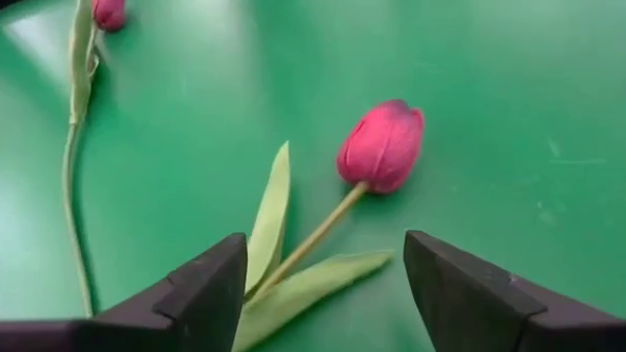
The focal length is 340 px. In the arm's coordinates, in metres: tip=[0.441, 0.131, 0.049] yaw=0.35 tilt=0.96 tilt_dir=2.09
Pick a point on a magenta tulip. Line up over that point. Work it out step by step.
Magenta tulip: at (380, 147)
Where the gripper would land: (339, 280)
Offset right in the image ≈ 0.023 m
Offset up in the image ≈ 0.047 m
Image right, in the arm's axes = (cos(yaw), sin(yaw)) = (cos(0.35), sin(0.35)) = (0.939, 0.343)
Image up, in the arm's axes = (-sin(yaw), cos(yaw)) = (-0.343, 0.939)
Move = offset right · image right + offset up · image up = 0.023 · (0.939, 0.343) + 0.047 · (-0.343, 0.939) = (0.005, 0.052) m
Goal = tip + move = (0.441, 0.131) + (0.005, 0.052) = (0.446, 0.183) m
Length of the move = √(0.005² + 0.052²) = 0.052 m
Lined up before moving (within 0.02 m)? 0.052 ≥ 0.02, so no
